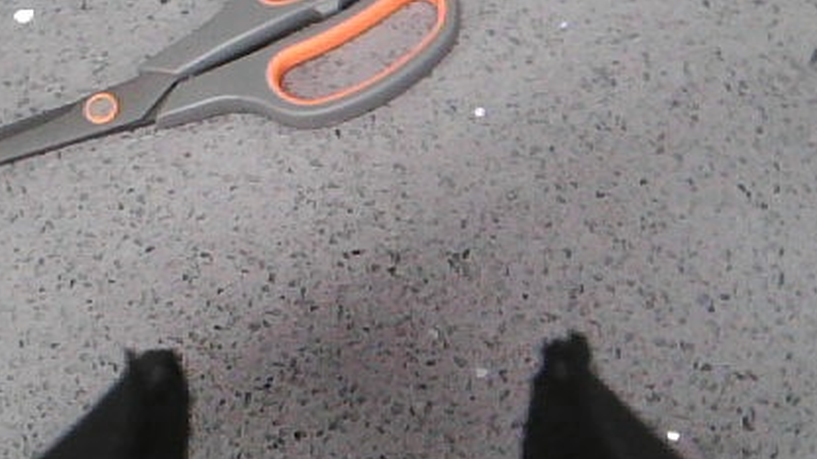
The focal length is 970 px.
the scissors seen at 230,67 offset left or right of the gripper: left: 1.5 inches
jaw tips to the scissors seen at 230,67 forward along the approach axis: 8.1 inches
